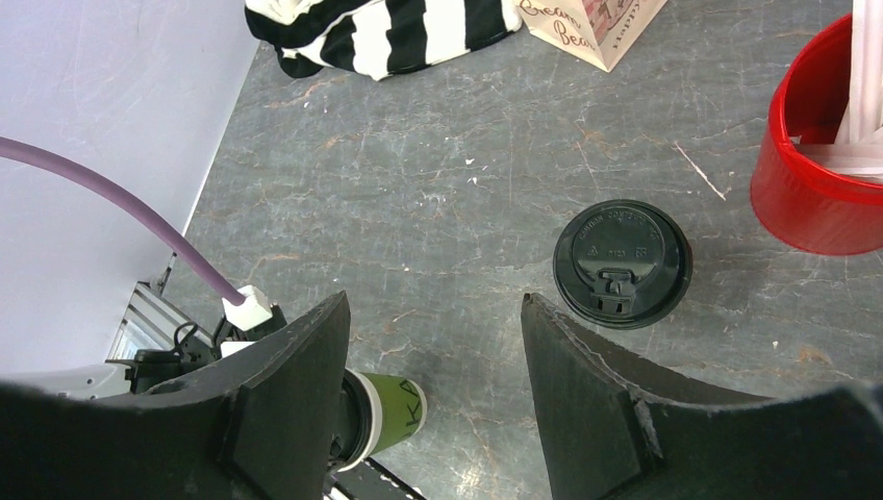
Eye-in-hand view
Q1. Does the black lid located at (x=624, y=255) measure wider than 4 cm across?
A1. Yep

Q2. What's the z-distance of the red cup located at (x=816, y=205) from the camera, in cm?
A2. It's roughly 25.4 cm from the lens.

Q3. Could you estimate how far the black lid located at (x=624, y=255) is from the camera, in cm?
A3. I'd estimate 30.0 cm.

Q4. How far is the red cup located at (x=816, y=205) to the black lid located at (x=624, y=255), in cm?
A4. They're about 10.6 cm apart.

